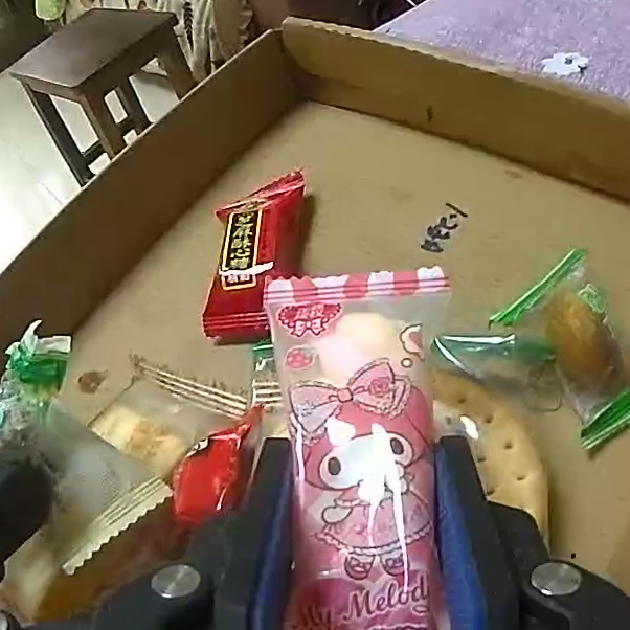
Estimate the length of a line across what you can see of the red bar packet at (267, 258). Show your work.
Physical size ≈ 2.6 cm
Endpoints: (220, 251), (298, 264)
Size in the image = sqrt((298 - 220)^2 + (264 - 251)^2) = 79 px
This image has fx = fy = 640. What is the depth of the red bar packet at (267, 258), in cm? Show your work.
Distance = focal length * physical size / size in the image = 640 * 2.6 / 79 = 21.1 cm
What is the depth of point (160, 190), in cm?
23.7
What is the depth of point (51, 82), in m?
1.10
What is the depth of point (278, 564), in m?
0.09
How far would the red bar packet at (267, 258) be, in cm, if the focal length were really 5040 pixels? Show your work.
Distance = focal length * physical size / size in the image = 5040 * 2.6 / 79 = 165.9 cm
